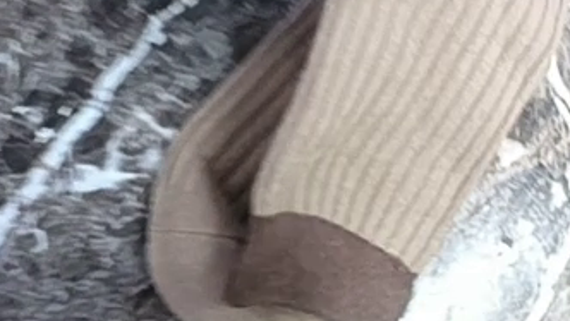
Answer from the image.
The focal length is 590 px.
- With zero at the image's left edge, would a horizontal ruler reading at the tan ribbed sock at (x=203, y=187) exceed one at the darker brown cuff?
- No
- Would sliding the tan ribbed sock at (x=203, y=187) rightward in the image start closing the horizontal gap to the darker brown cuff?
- Yes
